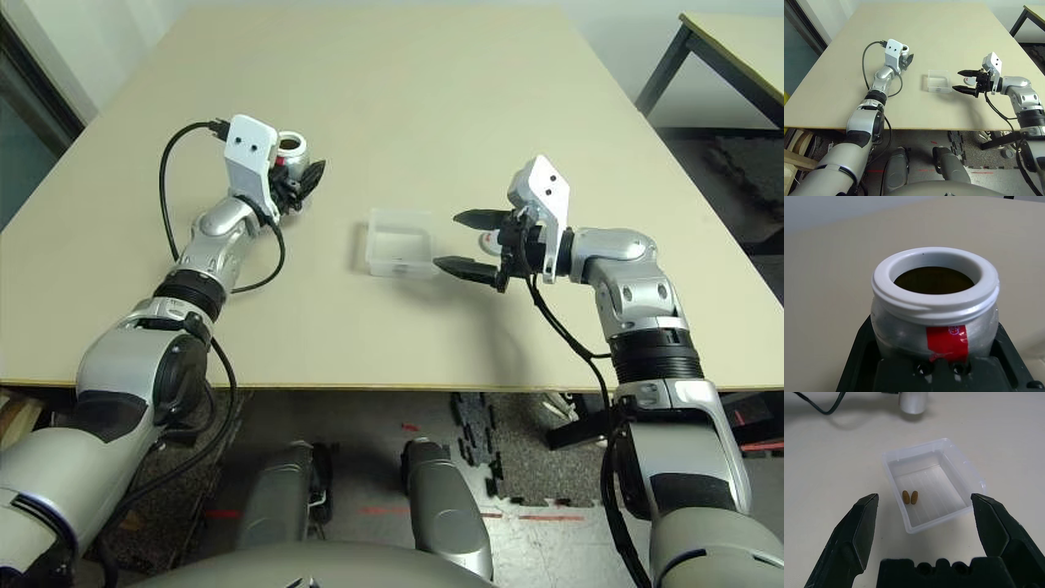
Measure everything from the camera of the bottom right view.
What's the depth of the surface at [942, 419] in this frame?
Its depth is about 14.0 in.
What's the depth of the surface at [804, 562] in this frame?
Its depth is about 6.8 in.
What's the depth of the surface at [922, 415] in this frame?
Its depth is about 14.4 in.
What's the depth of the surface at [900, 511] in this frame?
Its depth is about 8.4 in.
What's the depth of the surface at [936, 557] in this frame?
Its depth is about 7.1 in.
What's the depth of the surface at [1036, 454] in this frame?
Its depth is about 11.3 in.
